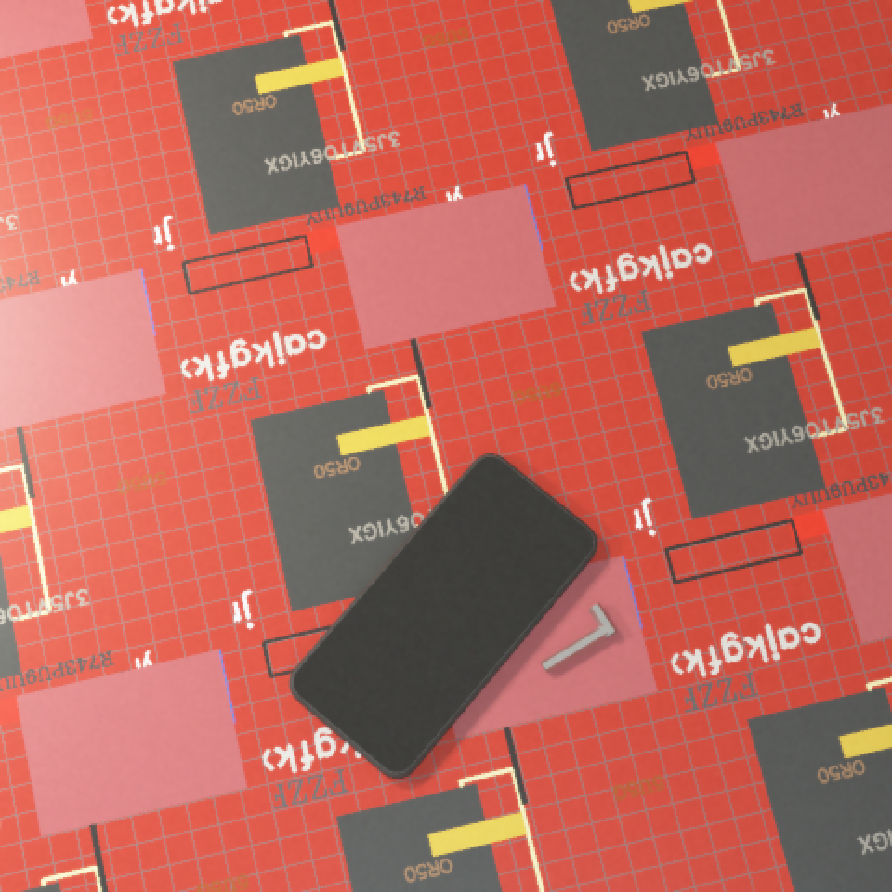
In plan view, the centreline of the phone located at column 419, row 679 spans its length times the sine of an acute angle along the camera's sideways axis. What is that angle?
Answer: ~42 degrees
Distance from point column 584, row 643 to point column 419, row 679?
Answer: ~75 millimetres
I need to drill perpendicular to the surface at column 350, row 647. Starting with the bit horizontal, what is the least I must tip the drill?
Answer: ~90 degrees
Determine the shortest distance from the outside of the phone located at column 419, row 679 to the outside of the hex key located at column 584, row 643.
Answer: ~12 millimetres
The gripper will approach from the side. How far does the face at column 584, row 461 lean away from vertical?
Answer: ~90 degrees
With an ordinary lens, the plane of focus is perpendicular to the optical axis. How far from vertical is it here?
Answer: ~74 degrees
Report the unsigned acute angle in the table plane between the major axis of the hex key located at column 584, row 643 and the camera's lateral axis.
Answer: ~31 degrees
